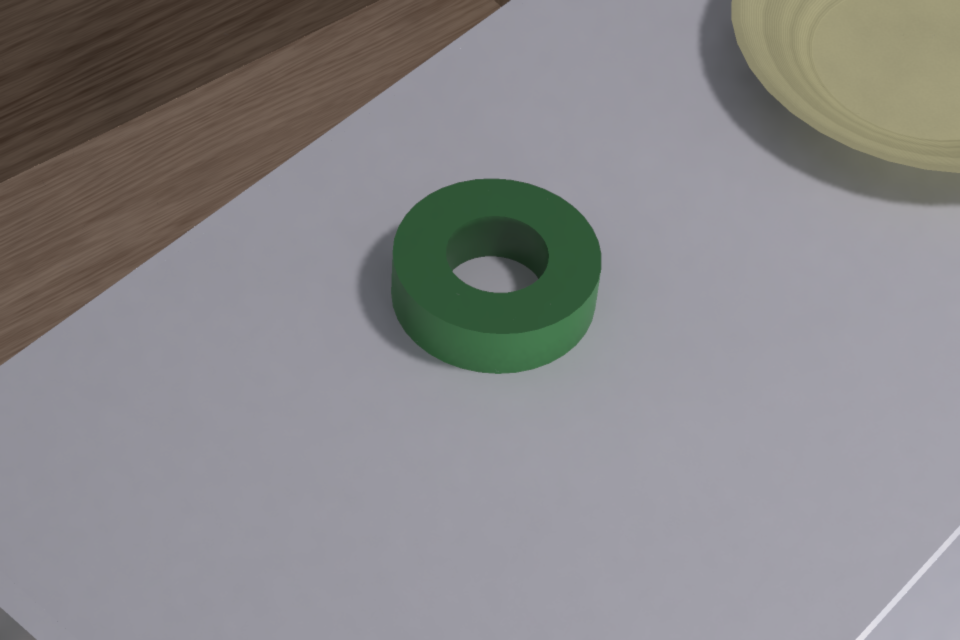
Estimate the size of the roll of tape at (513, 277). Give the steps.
True size ≈ 6.3 cm
Edge pixels: (392, 267), (598, 284)
Apparent size = √((598 − 392)² + (284 − 267)²) = 207 px
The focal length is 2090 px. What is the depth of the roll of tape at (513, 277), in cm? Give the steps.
Depth = focal length × true size ÷ apparent size = 2090 × 6.3 ÷ 207 = 63.6 cm
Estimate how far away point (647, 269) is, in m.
0.673
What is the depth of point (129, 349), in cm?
64.0
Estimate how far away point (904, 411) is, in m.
0.641
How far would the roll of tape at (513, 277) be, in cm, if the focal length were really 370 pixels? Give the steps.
Depth = focal length × true size ÷ apparent size = 370 × 6.3 ÷ 207 = 11.3 cm
